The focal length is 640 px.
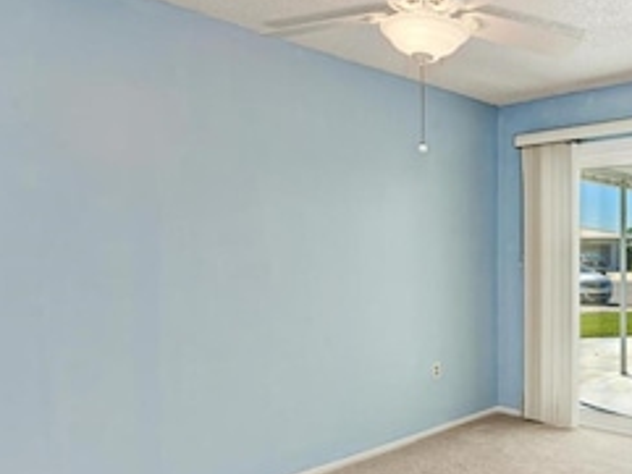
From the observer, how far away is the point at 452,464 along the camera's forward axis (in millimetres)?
3825

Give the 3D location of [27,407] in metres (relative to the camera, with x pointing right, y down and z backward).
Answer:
(-1.10, 0.70, -3.03)

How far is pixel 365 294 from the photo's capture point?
13.7ft

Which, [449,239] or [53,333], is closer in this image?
[53,333]

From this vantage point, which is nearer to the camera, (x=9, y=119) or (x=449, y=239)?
(x=9, y=119)

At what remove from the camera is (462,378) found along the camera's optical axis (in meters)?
4.71

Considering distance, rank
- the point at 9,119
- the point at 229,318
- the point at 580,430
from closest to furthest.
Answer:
the point at 9,119
the point at 229,318
the point at 580,430

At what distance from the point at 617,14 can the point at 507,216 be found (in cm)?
223

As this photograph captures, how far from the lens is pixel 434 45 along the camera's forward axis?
7.01 feet

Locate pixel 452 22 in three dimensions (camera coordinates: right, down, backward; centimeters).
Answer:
(47, -72, -211)

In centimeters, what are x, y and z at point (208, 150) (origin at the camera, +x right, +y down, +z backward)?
(-49, -44, -355)

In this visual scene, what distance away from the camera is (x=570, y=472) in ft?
11.5

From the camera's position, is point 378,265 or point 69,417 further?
point 378,265

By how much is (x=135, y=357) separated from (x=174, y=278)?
0.41m

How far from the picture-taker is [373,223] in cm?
422

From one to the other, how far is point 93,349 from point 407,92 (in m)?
2.48

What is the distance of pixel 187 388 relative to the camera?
11.4 feet

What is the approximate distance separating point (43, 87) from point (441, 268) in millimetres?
2650

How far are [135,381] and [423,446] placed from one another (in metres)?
1.93

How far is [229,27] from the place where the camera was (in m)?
3.61

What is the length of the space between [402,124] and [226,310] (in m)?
1.73

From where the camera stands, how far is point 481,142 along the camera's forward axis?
192 inches

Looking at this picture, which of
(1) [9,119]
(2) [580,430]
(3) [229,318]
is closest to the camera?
(1) [9,119]
